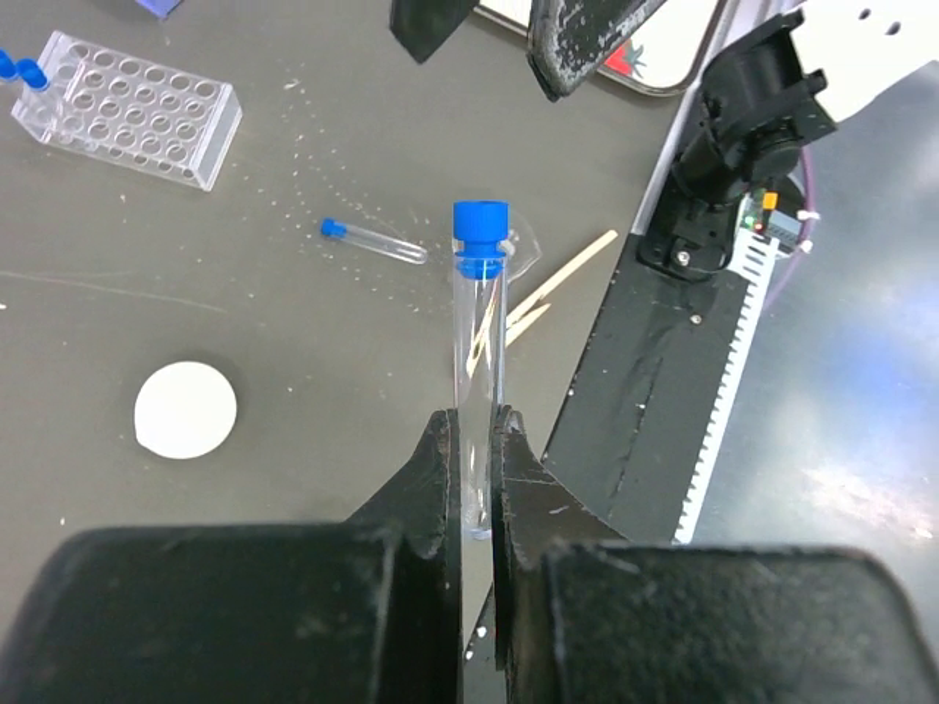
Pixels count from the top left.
Input: What is the real-world size of the blue cap @ <480, 220> at its longest in mm?
Output: 17 mm
